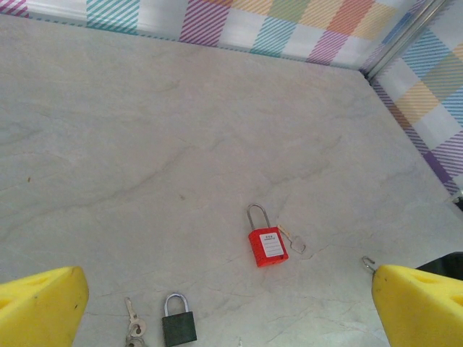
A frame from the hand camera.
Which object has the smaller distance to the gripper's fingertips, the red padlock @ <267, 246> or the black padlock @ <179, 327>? The black padlock.
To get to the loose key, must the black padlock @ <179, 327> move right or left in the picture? Right.
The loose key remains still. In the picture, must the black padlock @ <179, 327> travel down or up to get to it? Up.
